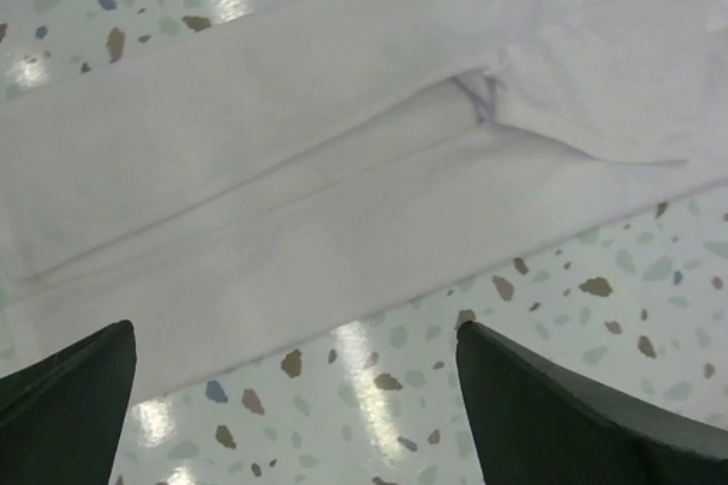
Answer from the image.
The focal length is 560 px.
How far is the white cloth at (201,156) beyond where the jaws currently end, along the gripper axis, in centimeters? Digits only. 22.9
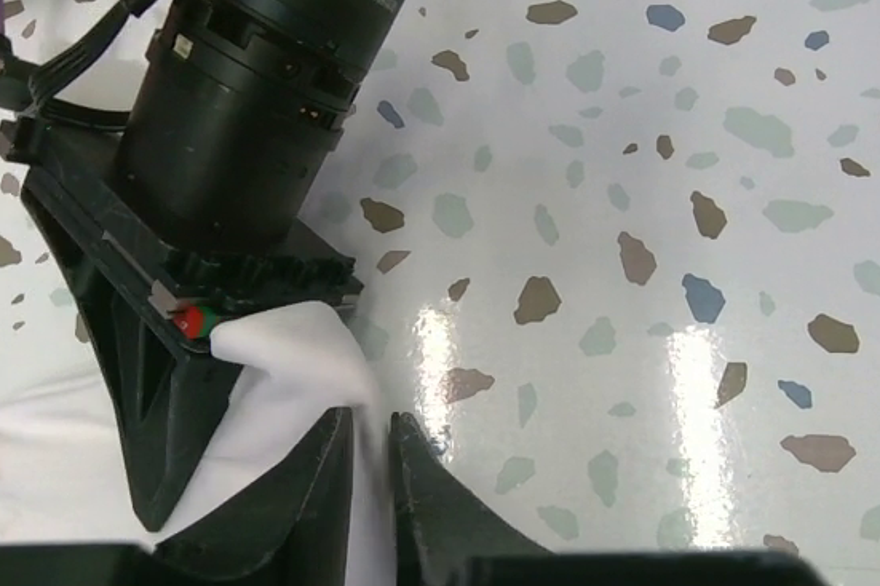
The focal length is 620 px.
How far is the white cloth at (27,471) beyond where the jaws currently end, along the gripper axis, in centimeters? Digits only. 3.1
